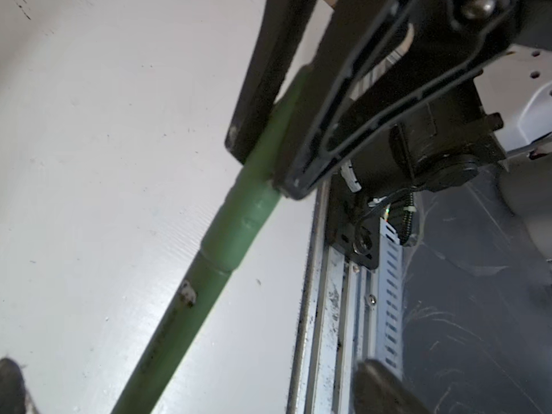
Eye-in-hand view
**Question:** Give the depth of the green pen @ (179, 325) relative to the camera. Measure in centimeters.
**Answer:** Somewhere near 10.7 centimeters.

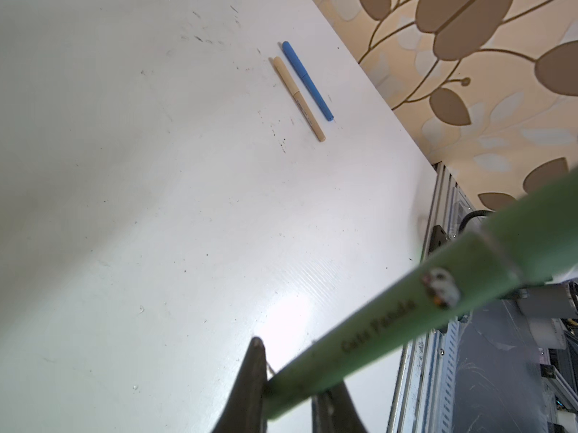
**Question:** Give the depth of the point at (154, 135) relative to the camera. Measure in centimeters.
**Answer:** Somewhere near 24.7 centimeters.

